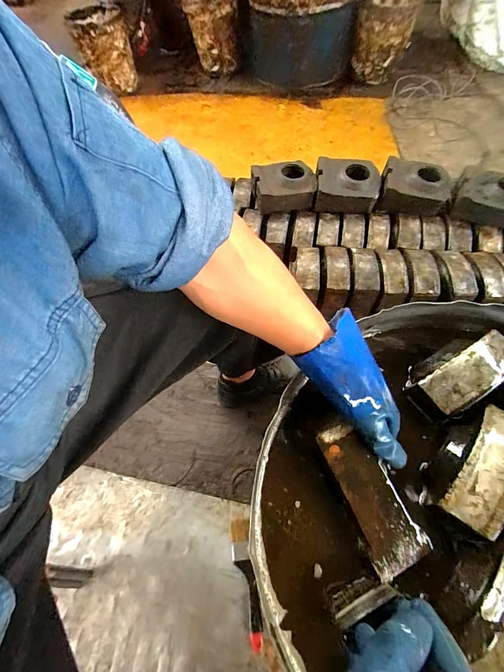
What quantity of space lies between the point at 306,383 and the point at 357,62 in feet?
6.927

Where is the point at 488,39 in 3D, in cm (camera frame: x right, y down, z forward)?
(139.1, -174.5, 183.8)

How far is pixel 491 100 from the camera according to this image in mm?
1798

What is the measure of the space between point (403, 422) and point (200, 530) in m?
0.494

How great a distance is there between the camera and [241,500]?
27.48 inches

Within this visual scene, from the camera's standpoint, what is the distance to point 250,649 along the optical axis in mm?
572

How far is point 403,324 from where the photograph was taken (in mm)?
529

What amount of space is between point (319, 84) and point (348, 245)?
1.496 meters

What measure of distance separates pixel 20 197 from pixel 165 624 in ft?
2.504

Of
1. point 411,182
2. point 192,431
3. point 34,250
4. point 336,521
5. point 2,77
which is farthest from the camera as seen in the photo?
point 411,182

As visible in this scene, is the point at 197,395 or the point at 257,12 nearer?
the point at 197,395

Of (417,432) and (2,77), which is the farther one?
(417,432)

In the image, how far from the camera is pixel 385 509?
37.0cm

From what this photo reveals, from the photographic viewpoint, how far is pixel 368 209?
0.945m

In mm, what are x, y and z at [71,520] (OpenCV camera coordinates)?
(-408, 417, 707)

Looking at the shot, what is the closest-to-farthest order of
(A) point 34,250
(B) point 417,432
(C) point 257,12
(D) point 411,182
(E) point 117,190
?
(A) point 34,250 < (E) point 117,190 < (B) point 417,432 < (D) point 411,182 < (C) point 257,12

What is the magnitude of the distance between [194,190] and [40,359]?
16.9 centimetres

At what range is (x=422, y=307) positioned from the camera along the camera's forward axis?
489 mm

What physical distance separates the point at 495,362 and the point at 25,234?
0.539 metres

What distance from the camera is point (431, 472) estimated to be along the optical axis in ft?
1.365

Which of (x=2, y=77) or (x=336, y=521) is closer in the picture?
(x=2, y=77)

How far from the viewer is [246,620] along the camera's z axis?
1.933ft

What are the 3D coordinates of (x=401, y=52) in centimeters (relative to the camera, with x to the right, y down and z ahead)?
(79.8, -151.7, 167.1)
